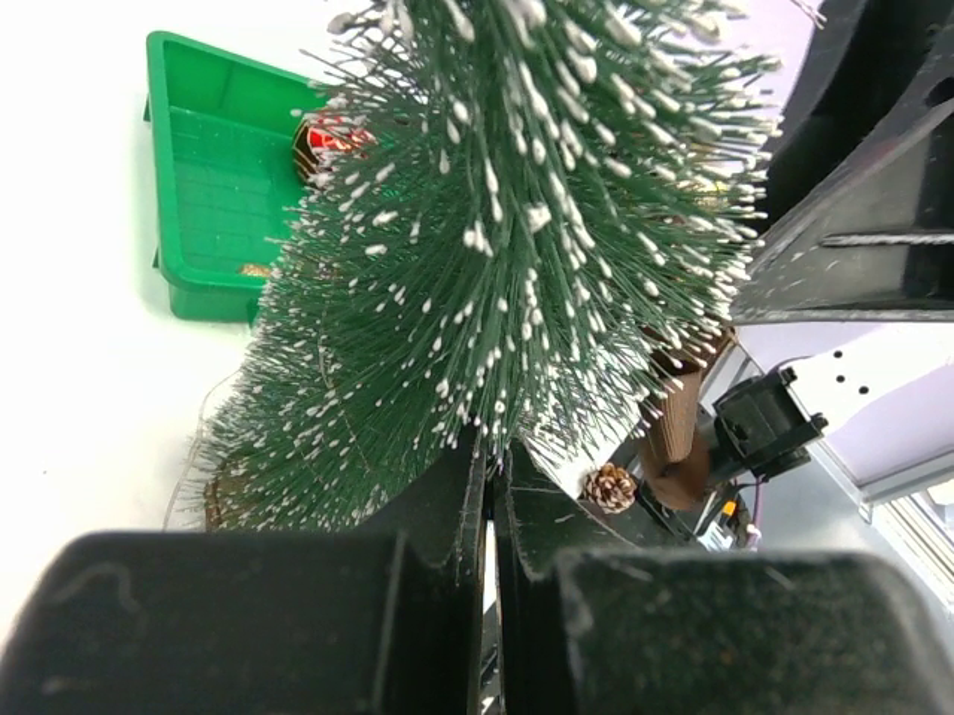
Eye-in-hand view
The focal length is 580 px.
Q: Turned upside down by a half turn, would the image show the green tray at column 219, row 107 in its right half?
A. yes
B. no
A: A.
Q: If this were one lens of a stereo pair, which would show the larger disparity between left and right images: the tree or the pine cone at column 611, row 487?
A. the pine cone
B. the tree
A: B.
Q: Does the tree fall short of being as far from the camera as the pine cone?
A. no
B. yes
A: B.
